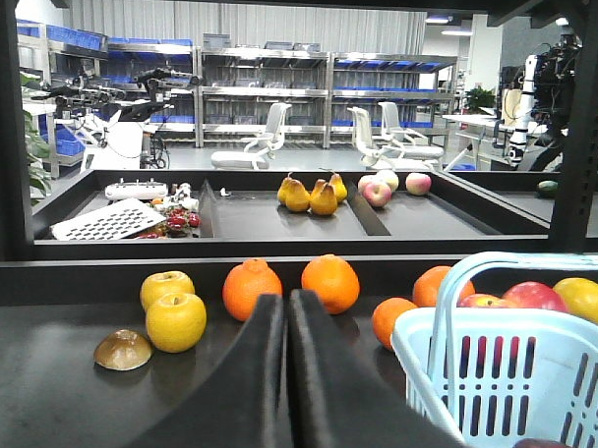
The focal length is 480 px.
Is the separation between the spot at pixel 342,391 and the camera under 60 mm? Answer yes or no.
No

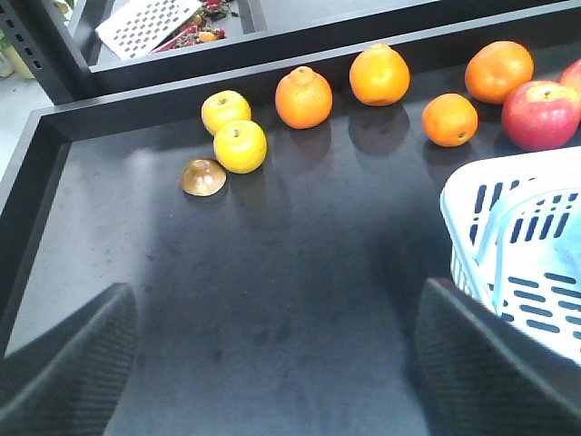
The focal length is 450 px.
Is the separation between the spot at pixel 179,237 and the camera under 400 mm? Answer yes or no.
No

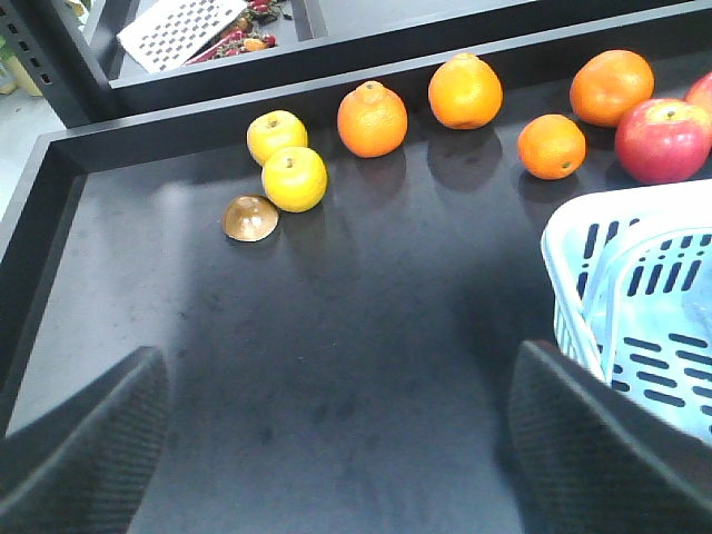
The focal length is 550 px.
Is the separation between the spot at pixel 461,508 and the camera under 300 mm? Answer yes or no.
No

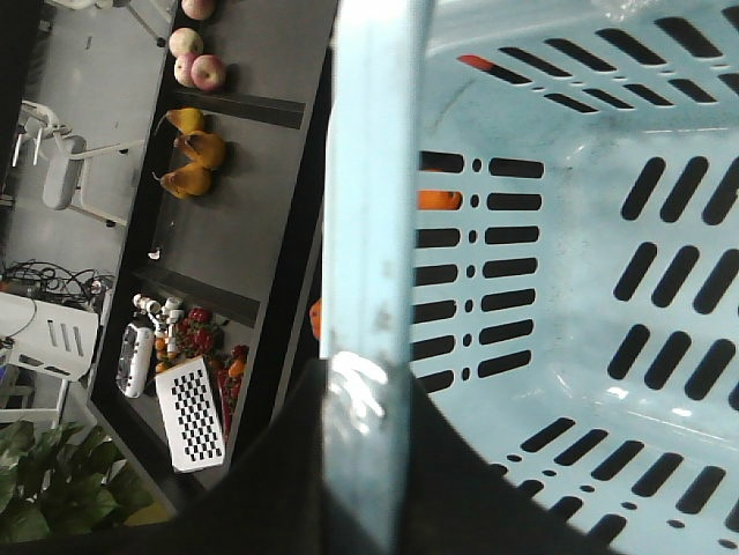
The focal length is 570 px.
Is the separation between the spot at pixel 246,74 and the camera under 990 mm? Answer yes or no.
No

